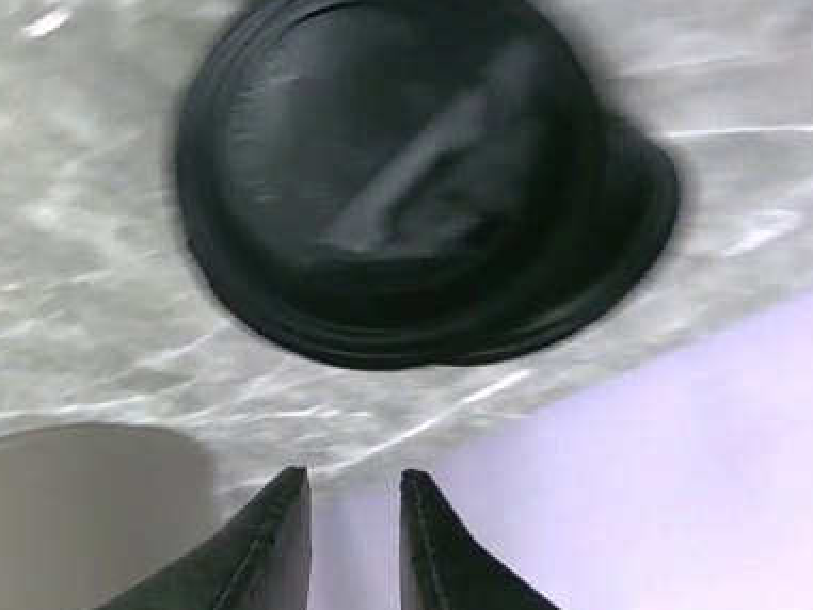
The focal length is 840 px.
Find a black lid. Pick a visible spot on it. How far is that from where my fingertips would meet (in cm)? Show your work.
Where the fingertips would meet: pixel (353, 486), depth: about 14.9 cm
Black lid: pixel (393, 131), depth: about 18.0 cm
Forward = object depth - fingertip depth = 18.0 - 14.9 = 3.1 cm
Right of the fingertips: about 0.8 cm
Down from the fingertips: about -7.2 cm
Total distance = sqrt(forward^2 + right^2 + down^2) = sqrt(3.1^2 + 0.8^2 + (-7.2)^2) = 7.9 cm
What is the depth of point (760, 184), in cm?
26.2
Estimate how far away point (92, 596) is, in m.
0.260
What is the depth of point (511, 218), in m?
0.197
